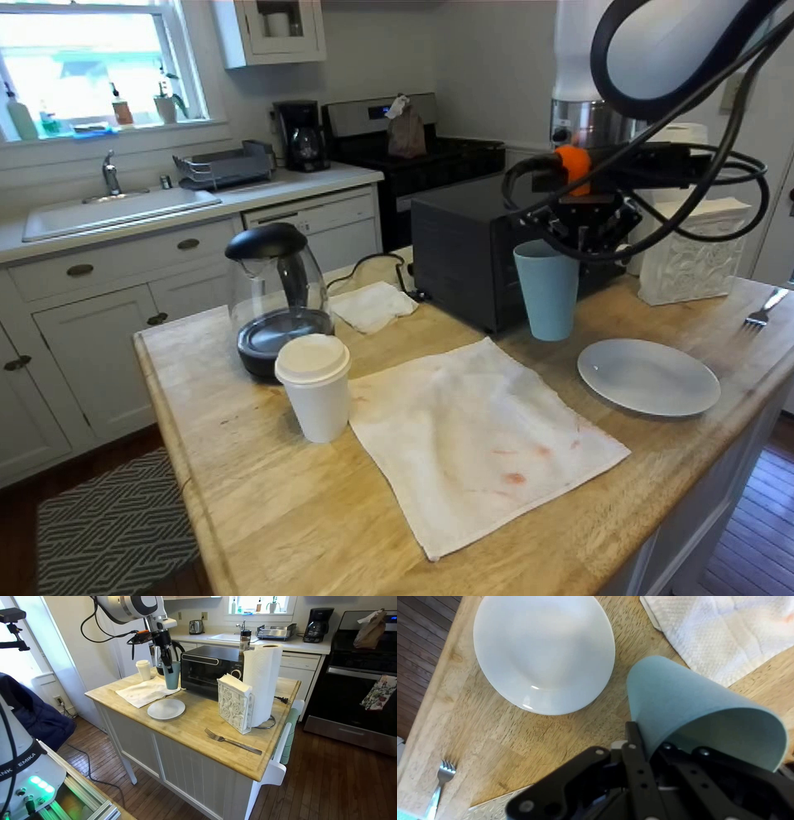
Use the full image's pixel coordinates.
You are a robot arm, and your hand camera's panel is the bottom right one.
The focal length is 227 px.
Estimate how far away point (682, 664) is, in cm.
29.6
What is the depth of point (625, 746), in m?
0.128
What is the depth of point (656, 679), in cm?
17.1
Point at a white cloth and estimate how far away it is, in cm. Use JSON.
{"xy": [725, 636], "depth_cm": 27.4}
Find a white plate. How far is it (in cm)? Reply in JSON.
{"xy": [546, 655], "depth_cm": 29.8}
